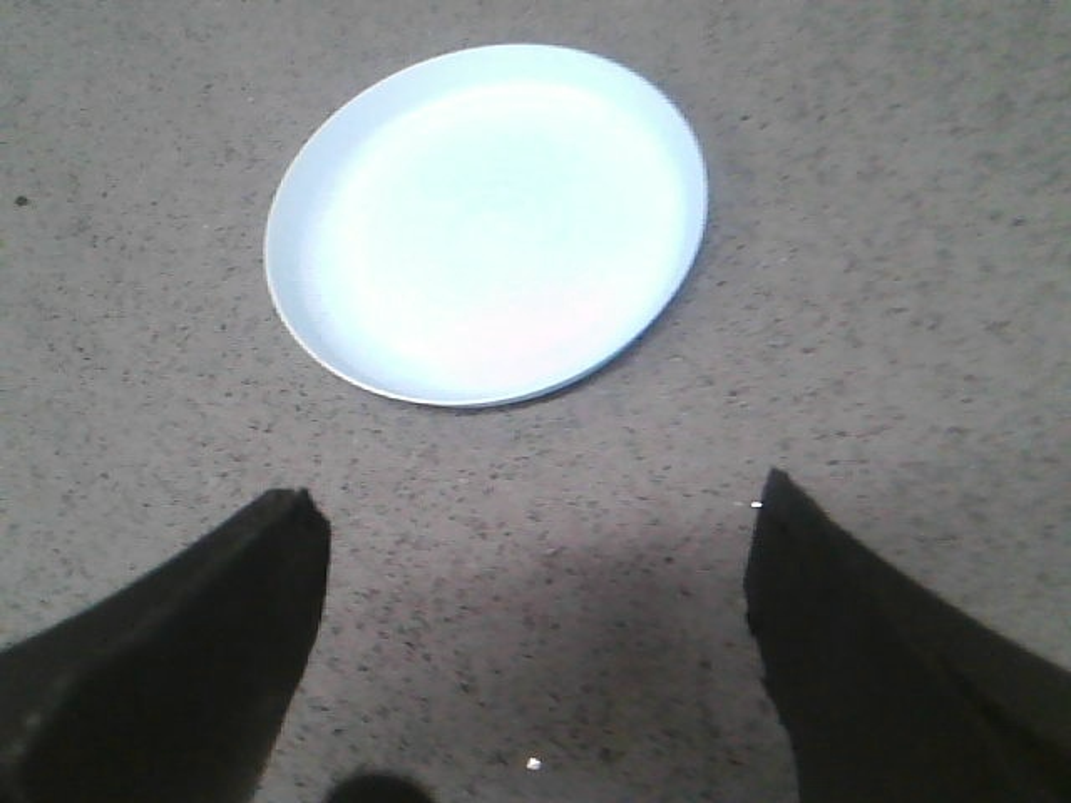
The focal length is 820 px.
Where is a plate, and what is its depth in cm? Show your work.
Location: (489, 221)
Edge pixels: (268, 225), (703, 225)
Apparent size = 703 − 268 = 435 px
Real size ≈ 18.2 cm
Distance = focal length × real size ÷ apparent size = 820 × 18.2 ÷ 435 = 34.3 cm
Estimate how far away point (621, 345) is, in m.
0.303
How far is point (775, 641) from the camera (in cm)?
10.7
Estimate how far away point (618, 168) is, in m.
0.359
